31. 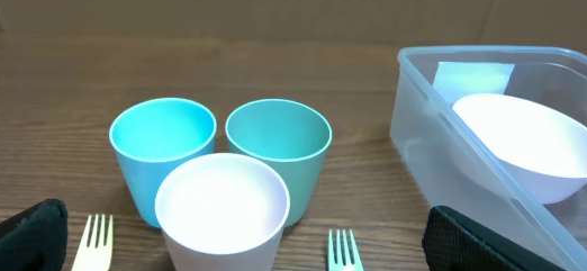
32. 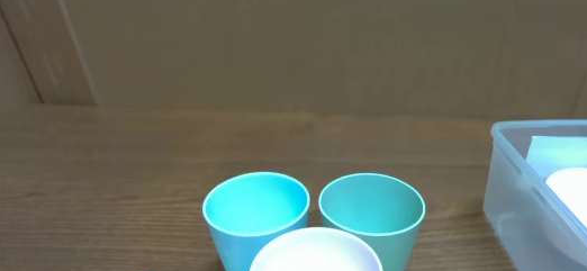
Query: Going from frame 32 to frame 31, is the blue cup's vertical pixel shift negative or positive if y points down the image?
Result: Negative.
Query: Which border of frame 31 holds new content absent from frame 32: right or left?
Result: Right.
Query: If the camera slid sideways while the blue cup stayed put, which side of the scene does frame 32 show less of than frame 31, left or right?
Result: Right.
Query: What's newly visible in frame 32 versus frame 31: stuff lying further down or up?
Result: Up.
